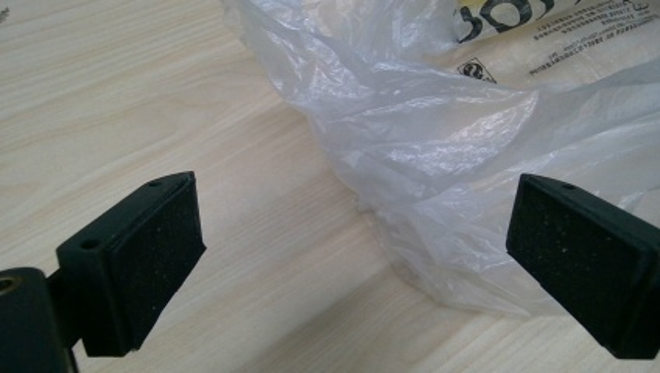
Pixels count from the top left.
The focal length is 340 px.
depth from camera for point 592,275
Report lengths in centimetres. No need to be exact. It's about 7 cm away.
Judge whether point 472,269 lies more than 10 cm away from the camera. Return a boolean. True
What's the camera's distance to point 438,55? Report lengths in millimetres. The depth is 199 mm.
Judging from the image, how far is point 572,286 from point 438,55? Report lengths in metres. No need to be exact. Roughly 0.16 m.
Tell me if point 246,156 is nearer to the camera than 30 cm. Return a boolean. True
